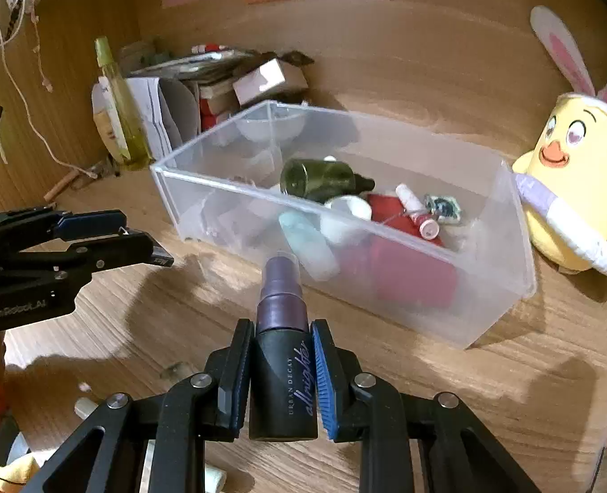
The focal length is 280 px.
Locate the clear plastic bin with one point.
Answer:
[508, 286]

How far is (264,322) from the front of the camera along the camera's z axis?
10.9 centimetres

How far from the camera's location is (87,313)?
0.577 ft

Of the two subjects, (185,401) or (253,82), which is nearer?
(185,401)

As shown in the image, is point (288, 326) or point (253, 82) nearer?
point (288, 326)

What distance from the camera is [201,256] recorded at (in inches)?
8.72

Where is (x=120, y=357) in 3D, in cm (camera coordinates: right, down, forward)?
(-12.8, 7.8, 15.2)

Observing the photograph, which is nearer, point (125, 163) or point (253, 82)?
point (253, 82)

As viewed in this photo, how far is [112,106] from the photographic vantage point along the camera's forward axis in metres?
0.276

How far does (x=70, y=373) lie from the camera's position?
135 mm

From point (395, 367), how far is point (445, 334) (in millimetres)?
39

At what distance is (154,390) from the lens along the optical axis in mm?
138

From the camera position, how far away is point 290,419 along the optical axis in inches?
3.10

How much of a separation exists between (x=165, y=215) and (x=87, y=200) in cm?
17.4

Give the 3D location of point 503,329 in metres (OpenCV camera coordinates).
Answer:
(0.153, 0.059, 0.161)

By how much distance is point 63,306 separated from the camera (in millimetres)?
86

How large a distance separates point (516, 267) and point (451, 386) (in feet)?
0.266

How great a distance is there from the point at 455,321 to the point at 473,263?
0.047 meters

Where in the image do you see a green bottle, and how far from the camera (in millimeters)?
[320, 180], 214 millimeters
